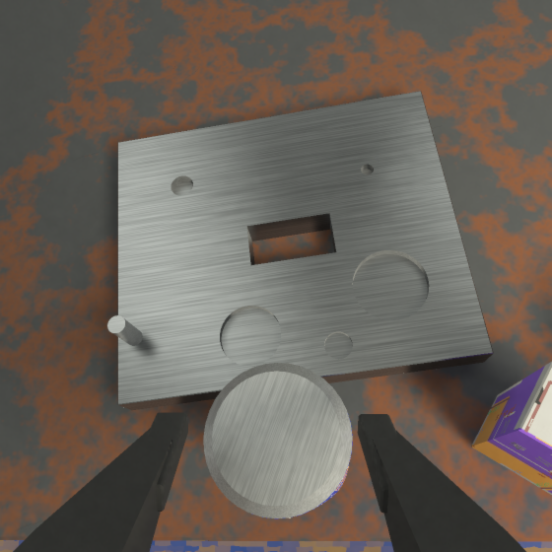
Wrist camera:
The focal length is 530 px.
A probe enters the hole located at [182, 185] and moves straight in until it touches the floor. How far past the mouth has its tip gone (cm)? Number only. 0.7
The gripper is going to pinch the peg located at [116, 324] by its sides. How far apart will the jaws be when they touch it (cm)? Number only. 1.0
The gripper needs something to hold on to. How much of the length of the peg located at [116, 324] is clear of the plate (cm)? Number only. 2.8
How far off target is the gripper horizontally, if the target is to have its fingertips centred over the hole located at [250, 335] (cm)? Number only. 7.3
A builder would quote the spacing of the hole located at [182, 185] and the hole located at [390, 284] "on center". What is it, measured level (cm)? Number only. 15.3
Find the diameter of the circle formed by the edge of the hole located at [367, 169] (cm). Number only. 0.8
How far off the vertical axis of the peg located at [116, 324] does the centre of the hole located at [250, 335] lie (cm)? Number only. 7.1
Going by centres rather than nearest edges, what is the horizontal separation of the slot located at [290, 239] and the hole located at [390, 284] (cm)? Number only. 6.8
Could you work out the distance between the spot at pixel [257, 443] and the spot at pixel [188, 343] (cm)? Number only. 14.2
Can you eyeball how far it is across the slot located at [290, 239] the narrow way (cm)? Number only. 2.8
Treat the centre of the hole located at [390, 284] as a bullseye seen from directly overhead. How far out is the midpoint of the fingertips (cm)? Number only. 10.9
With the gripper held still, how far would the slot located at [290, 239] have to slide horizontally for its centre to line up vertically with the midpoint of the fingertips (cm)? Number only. 12.8
